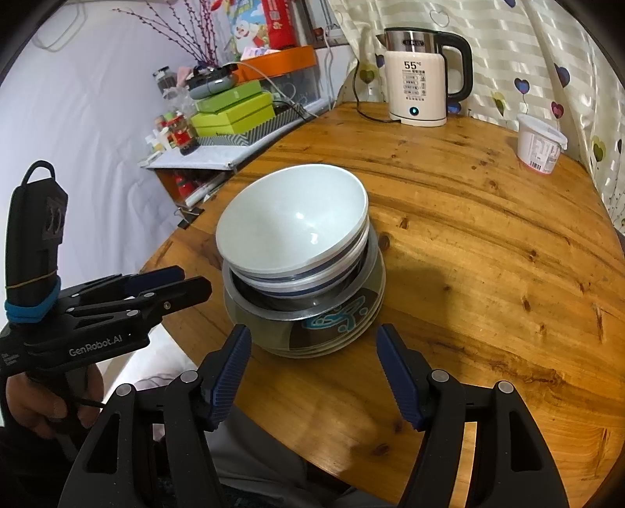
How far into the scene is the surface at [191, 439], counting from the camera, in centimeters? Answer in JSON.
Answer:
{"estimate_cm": 4.7}
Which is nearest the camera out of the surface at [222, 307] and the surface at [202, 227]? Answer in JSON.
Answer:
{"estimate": "surface at [222, 307]"}
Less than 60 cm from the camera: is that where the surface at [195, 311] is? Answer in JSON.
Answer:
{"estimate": true}
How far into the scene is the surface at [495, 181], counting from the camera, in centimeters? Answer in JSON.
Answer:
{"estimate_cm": 27.9}
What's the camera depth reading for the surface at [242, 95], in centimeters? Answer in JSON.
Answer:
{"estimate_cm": 49.7}
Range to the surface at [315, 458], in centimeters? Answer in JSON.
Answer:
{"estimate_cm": 14.1}
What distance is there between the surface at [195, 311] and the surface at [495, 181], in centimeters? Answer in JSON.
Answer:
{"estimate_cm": 46.2}
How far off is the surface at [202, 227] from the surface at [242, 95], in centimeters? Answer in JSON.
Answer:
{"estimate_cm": 41.2}
